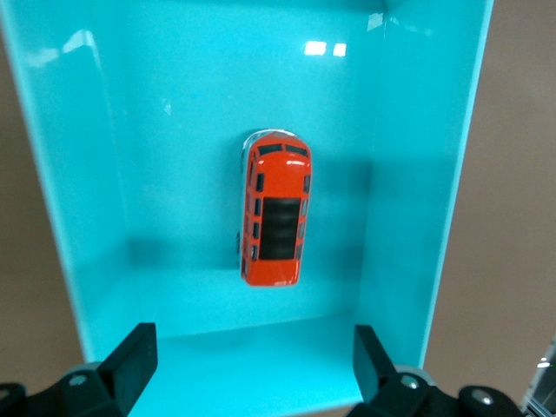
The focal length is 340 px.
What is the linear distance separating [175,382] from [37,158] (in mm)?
209

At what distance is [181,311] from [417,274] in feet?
0.699

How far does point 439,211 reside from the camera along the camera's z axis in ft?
0.726

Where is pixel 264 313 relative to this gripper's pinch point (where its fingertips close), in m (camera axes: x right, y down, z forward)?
(-0.005, 0.044, 0.174)

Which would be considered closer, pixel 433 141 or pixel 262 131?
pixel 433 141

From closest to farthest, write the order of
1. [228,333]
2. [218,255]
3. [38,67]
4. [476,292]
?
1. [38,67]
2. [218,255]
3. [228,333]
4. [476,292]

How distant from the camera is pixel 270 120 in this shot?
0.908 ft

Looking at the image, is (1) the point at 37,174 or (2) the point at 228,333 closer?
(1) the point at 37,174

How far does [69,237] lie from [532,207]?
448 millimetres

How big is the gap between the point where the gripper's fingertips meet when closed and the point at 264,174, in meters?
0.111

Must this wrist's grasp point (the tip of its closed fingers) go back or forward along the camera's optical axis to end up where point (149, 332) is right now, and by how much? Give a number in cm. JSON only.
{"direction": "back", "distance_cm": 2.1}

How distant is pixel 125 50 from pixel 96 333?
0.193m

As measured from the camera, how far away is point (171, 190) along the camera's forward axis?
27.7 cm

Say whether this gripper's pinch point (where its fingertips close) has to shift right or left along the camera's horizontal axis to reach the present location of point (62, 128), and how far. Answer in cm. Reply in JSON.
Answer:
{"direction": "left", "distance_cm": 10.7}

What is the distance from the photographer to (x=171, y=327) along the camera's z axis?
32.1 centimetres

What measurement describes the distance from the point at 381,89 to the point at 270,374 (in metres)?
0.259

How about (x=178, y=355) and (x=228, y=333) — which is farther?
(x=228, y=333)

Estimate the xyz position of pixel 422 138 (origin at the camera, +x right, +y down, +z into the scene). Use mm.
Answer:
(99, -50, 233)

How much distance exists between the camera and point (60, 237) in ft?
0.588

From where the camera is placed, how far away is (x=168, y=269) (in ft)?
0.986

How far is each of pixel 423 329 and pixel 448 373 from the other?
10.17 inches

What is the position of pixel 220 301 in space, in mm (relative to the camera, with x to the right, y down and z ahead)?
(-57, 88, 323)

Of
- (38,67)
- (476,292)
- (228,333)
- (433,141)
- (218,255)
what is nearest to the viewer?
(38,67)

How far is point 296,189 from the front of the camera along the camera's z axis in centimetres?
24.2

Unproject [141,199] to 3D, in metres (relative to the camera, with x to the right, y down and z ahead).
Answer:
(-0.113, -0.009, 0.274)

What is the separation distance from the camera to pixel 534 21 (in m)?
0.304

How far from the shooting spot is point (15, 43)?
0.146 m
